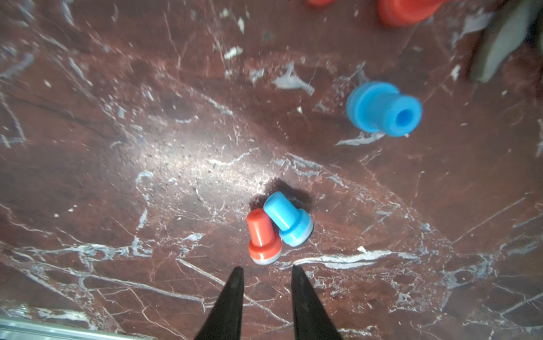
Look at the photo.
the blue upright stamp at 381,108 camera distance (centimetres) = 9.4
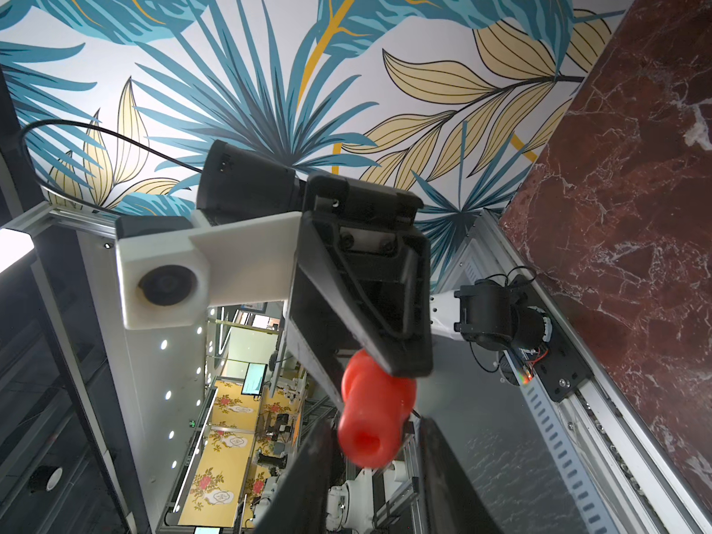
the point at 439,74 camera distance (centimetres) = 53.8
